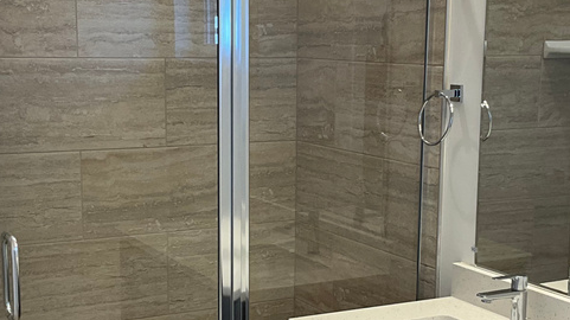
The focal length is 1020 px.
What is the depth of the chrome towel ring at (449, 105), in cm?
290.3
